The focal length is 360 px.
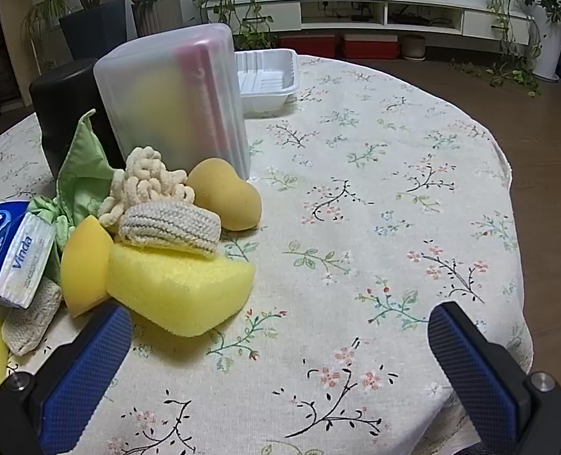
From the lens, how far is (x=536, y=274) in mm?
751

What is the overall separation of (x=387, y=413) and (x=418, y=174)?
0.207 m

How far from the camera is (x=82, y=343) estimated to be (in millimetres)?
83

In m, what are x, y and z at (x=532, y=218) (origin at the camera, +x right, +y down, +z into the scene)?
(0.761, -0.013, 0.899)

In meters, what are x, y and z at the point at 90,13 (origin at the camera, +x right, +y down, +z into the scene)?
(-1.054, -1.161, 1.522)

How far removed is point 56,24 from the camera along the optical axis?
1.686 meters

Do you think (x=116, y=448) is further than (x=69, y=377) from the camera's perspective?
Yes

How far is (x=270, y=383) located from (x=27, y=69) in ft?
8.811

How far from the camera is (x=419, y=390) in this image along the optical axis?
158mm

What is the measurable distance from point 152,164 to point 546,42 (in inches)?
101.42

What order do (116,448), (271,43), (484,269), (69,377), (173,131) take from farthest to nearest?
(271,43) → (173,131) → (484,269) → (116,448) → (69,377)

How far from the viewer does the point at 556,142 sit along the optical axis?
121.8cm

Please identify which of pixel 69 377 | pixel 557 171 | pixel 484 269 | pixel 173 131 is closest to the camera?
pixel 69 377

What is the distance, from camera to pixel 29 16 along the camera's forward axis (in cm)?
160.2

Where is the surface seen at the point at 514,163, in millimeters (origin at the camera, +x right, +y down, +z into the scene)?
(861, -221, 1111)

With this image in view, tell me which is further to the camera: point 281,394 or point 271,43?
point 271,43

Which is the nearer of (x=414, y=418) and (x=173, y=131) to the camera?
(x=414, y=418)

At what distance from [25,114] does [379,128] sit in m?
2.389

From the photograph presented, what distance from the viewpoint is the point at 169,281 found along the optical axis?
165 mm

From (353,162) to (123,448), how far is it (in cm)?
27.7

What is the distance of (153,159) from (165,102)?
0.045m

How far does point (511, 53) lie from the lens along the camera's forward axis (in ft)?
5.767

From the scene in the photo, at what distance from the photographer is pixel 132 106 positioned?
9.21 inches
